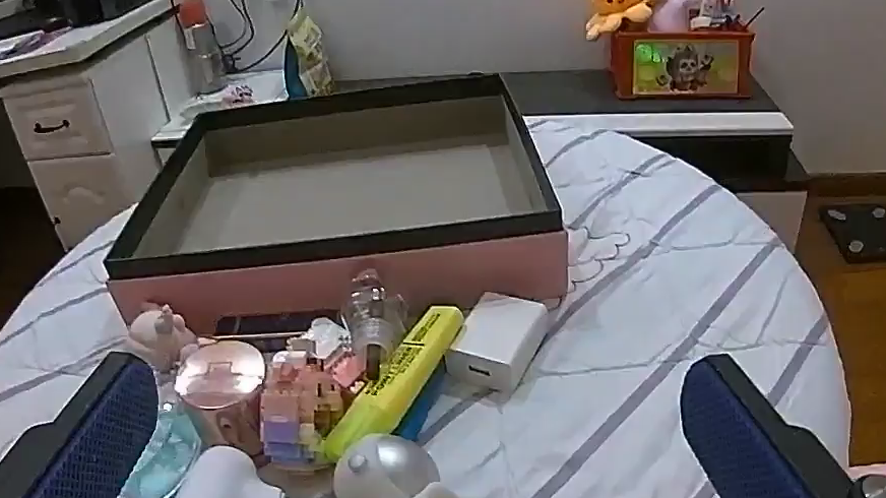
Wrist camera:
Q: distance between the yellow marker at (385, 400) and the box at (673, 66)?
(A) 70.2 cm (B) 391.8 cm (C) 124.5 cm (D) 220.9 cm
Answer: C
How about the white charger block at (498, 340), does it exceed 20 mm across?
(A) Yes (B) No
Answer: A
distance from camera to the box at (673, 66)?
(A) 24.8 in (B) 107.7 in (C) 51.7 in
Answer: C
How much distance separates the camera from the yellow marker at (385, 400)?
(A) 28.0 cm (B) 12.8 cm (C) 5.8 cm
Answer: A
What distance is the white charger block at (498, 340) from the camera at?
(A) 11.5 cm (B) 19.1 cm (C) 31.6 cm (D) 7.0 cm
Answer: C
